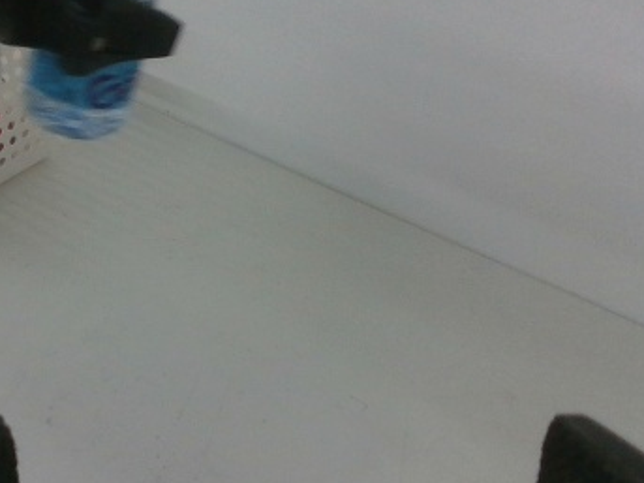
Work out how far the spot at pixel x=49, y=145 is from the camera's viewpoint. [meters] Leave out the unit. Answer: 0.79
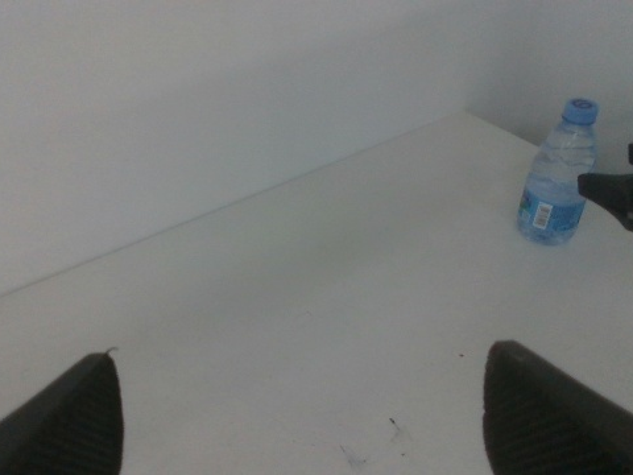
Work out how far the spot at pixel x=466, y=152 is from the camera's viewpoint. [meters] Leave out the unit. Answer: 0.85
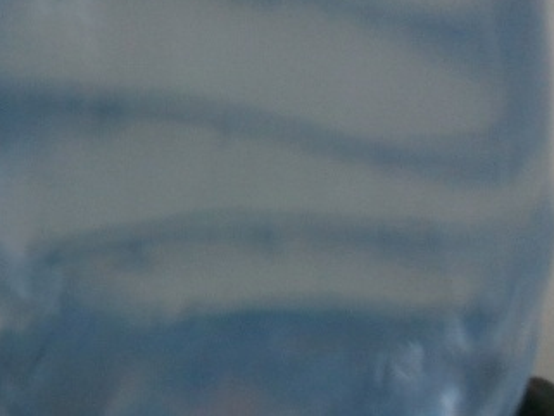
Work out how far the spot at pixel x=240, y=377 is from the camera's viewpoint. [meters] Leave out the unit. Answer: 0.17
